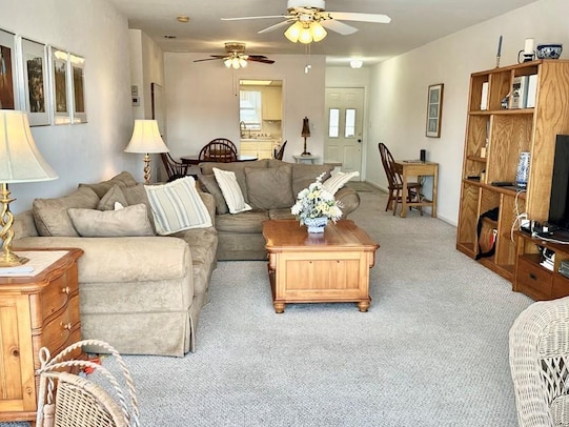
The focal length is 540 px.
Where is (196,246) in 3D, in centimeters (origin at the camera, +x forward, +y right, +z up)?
(386, -63, -24)

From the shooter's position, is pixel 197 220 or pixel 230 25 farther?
pixel 230 25

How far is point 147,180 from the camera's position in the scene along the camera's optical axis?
5.55 meters

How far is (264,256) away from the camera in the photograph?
205 inches

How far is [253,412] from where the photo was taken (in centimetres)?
250

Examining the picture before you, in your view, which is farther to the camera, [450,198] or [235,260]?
[450,198]

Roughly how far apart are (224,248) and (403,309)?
196 cm

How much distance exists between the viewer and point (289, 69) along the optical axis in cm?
984

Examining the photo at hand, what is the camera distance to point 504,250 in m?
4.87

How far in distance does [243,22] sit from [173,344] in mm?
4538

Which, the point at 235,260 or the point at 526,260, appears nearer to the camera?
the point at 526,260

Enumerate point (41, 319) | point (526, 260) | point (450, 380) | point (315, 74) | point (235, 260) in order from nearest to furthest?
point (41, 319)
point (450, 380)
point (526, 260)
point (235, 260)
point (315, 74)

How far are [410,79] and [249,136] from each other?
4.30 m

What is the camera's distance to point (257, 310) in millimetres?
3870

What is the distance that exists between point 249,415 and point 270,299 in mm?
1666

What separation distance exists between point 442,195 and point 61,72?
5.37 metres

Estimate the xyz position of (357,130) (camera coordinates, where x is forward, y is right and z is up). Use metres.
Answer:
(12.38, 1.68, 1.90)

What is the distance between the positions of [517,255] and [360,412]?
246 cm

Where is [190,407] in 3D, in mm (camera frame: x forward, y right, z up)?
(2546, -447, -928)

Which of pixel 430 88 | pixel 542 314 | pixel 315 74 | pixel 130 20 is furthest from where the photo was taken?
pixel 315 74

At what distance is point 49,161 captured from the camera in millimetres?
3836

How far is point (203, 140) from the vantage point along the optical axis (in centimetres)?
997

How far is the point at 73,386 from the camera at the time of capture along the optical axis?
3.84 ft
